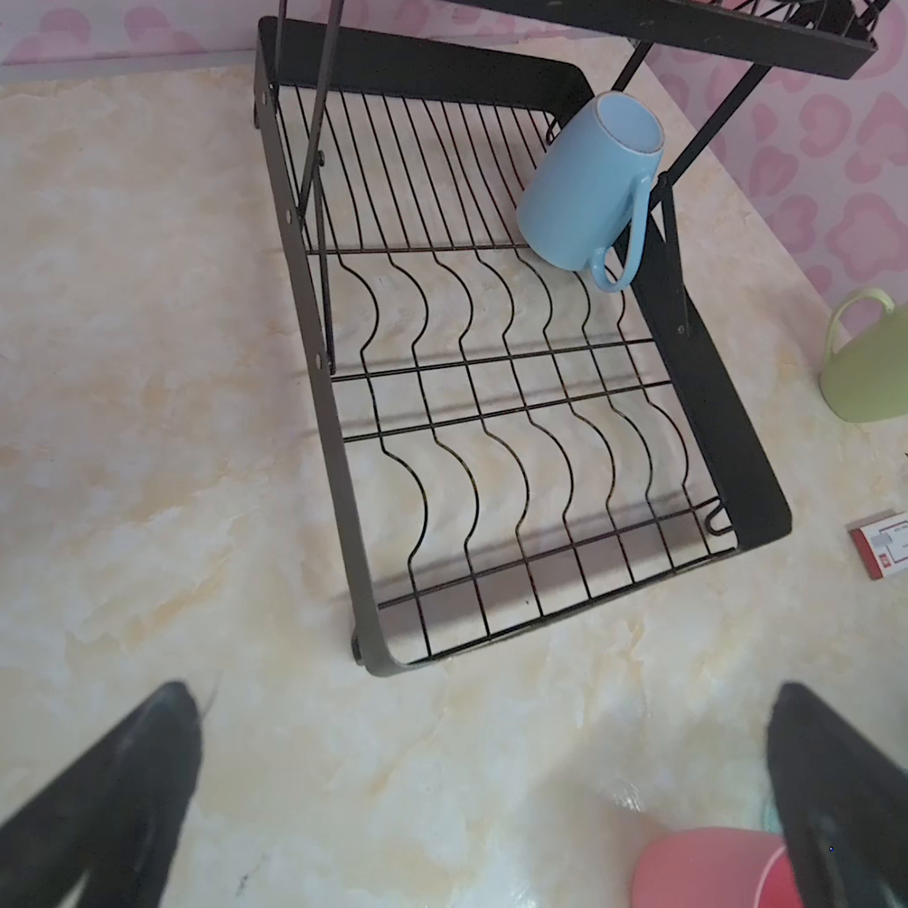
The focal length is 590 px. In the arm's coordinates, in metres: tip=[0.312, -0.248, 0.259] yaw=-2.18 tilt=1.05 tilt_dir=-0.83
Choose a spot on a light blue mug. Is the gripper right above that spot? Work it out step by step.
Light blue mug: at (587, 185)
Where the gripper would land: (296, 743)
Gap right in the image ~ 0.137 m
Gap up in the image ~ 0.319 m
Image right, in the arm's axes = (cos(yaw), sin(yaw)) = (cos(-2.18), sin(-2.18)) = (-0.572, -0.820)
Image up, in the arm's axes = (-sin(yaw), cos(yaw)) = (0.820, -0.572)
Move = gap right * image right + gap up * image up = 0.137 * (-0.572, -0.820) + 0.319 * (0.820, -0.572) = (0.183, -0.295) m
New position = tip + move = (0.312, -0.248) + (0.183, -0.295) = (0.495, -0.543) m
Length of the move = sqrt(0.183**2 + (-0.295)**2) = 0.347 m
Lined up (within 0.02 m)? 0.347 >= 0.02, so no
